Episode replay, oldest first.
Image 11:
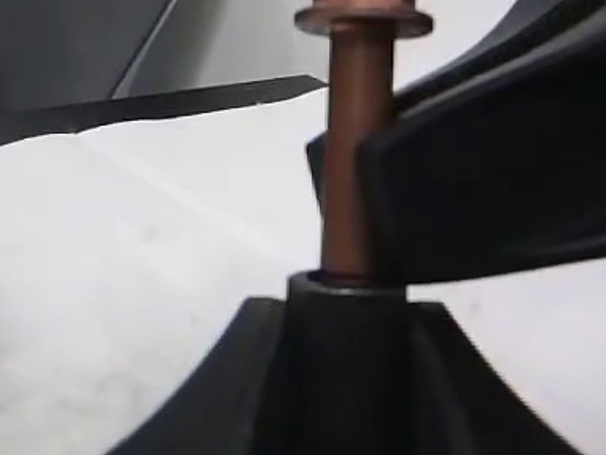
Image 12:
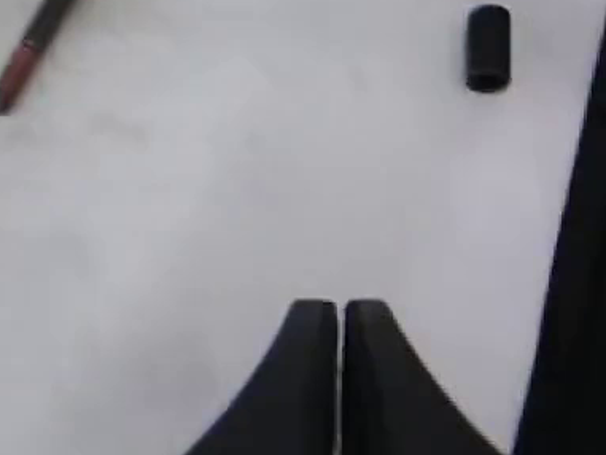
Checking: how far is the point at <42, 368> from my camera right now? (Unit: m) Approx. 0.267 m.
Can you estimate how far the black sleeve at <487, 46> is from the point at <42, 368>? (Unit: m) Approx. 0.200 m.
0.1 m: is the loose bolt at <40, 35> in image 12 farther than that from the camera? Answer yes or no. Yes.
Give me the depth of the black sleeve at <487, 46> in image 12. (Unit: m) Approx. 0.304 m.
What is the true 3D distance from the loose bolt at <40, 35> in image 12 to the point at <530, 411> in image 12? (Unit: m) Approx. 0.225 m.
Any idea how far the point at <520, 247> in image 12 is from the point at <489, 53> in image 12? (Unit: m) Approx. 0.078 m.
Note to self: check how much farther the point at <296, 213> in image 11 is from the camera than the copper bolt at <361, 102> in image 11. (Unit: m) Approx. 0.500 m.
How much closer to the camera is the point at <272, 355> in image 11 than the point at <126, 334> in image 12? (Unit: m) 0.172 m.
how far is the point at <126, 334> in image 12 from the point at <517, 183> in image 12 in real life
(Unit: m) Approx. 0.153 m.
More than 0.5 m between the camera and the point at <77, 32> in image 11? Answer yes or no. Yes.
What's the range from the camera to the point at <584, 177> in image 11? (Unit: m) Approx. 0.112 m.
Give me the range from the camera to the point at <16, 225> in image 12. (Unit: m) Approx. 0.283 m.
